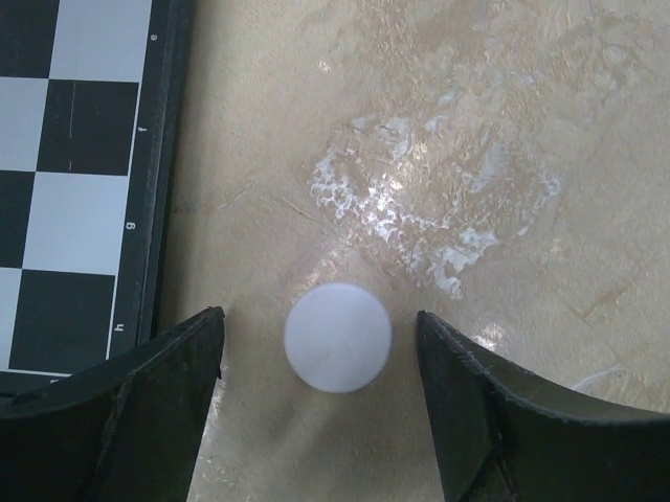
Sliding the chessboard at (x=91, y=68) over to the white cap at (x=338, y=337) would move it in the image in this vertical direction: down.
Carrying the chessboard at (x=91, y=68) to the white cap at (x=338, y=337) means a horizontal move to the right in the frame.
